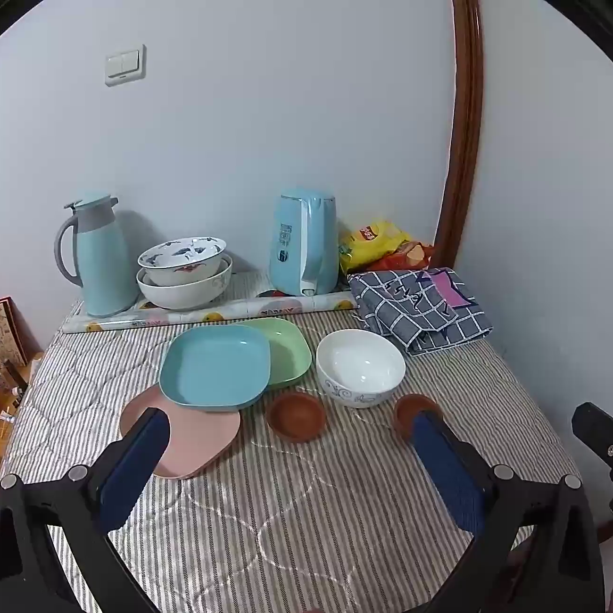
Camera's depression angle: 34 deg
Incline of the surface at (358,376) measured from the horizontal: 30 deg
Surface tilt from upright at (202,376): 83 deg
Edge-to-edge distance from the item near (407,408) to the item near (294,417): 9 cm
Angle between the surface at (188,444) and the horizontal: 6 deg
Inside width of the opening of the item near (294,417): 6 cm
